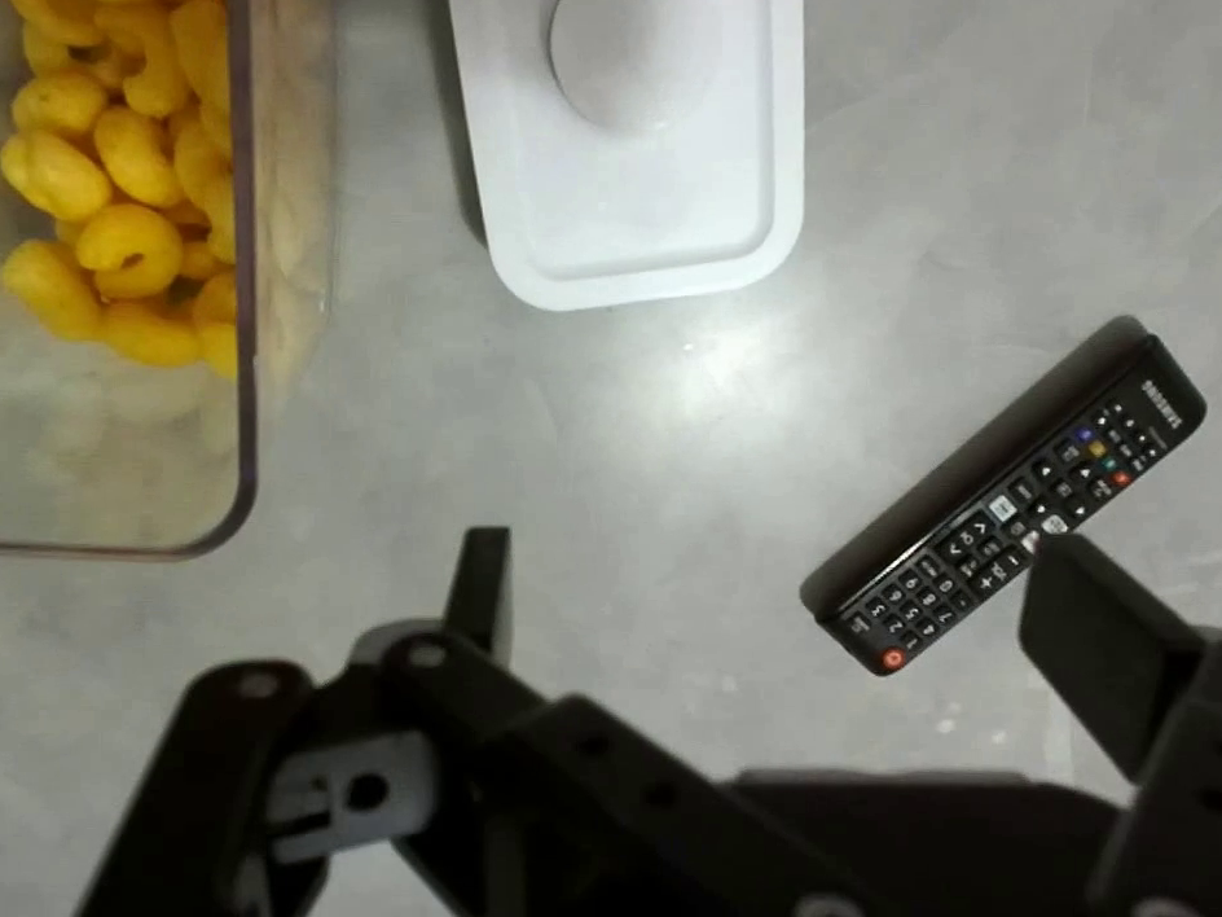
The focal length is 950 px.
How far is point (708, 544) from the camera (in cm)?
39.7
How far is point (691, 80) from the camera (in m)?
0.323
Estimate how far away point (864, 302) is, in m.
0.361
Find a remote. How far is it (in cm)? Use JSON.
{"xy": [1135, 413], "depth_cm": 36.7}
